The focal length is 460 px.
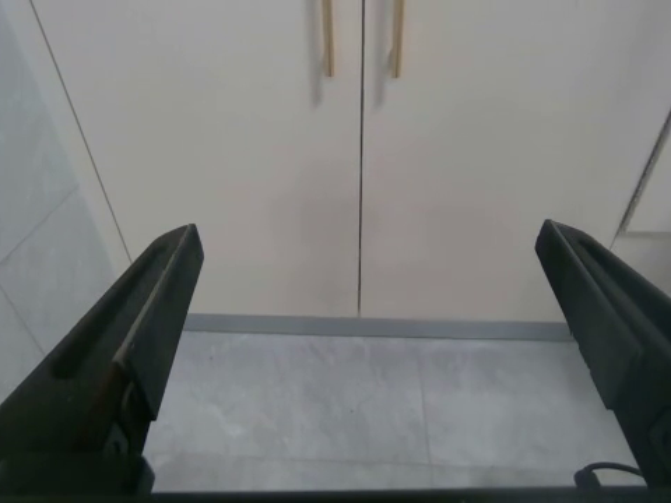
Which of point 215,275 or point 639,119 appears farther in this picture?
point 215,275

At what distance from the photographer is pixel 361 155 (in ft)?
2.186

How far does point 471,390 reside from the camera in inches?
34.79

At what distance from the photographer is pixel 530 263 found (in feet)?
2.519

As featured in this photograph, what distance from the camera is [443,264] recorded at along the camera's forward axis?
78.5cm

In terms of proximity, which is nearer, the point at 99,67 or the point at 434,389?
the point at 99,67

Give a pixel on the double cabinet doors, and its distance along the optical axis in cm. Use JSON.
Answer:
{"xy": [361, 140], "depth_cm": 65.0}

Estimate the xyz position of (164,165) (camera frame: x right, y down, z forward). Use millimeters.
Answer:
(-259, -129, 693)

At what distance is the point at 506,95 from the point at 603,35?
12.4 centimetres

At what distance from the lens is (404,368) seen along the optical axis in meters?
0.923

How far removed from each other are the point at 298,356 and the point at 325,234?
31.5 cm

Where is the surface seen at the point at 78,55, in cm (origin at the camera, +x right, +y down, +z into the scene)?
(-33.5, -25.6, 59.7)

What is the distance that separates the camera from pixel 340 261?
796 mm

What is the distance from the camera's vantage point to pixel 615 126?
0.613m

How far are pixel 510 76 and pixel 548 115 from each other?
80mm

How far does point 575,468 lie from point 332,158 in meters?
0.670

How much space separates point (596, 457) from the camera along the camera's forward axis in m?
0.788

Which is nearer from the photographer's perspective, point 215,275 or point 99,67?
point 99,67
